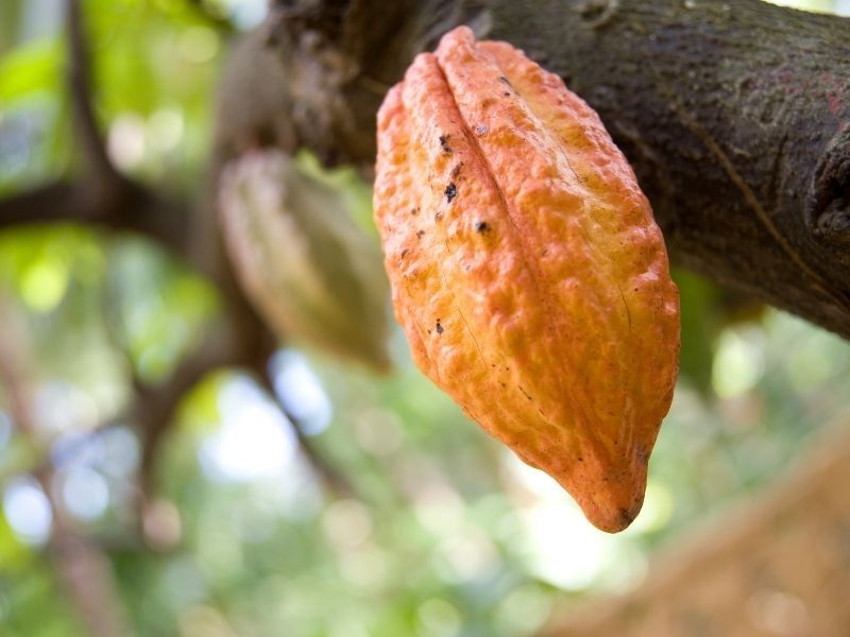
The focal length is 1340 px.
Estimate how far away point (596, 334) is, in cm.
42.3
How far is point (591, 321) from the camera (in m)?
0.424
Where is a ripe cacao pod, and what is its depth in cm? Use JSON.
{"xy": [527, 269], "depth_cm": 43.5}
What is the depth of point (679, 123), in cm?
52.0
